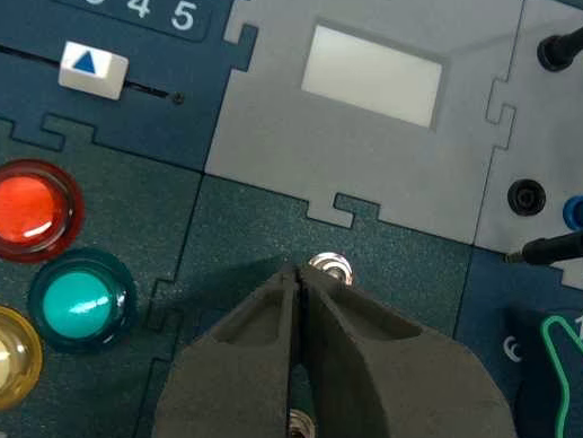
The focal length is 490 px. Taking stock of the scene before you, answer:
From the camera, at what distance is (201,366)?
7.9 centimetres

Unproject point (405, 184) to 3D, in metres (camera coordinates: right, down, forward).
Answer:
(0.039, -0.012, 0.170)

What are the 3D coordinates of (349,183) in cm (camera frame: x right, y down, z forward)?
(1.9, -1.2, 16.6)

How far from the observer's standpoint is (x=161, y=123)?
0.505 feet

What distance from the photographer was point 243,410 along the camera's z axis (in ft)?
0.233

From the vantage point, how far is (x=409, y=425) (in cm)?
7.2

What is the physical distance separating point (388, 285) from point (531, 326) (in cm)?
4.7

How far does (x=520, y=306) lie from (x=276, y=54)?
0.122 metres

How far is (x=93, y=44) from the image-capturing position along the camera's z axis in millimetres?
150

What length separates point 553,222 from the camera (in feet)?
0.591

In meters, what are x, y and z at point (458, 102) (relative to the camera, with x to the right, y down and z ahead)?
(0.059, -0.041, 0.174)

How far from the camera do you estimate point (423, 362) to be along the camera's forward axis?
81 millimetres

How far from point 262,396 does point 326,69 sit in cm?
12.2

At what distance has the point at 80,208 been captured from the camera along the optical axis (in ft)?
0.482

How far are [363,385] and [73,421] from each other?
0.108m

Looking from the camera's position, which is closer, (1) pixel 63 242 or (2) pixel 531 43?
(1) pixel 63 242

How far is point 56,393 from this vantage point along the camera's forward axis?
0.145 meters

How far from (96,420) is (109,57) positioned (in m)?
0.110

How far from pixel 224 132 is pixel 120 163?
0.113ft

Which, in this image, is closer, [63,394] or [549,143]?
[63,394]

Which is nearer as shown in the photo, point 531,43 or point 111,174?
point 111,174
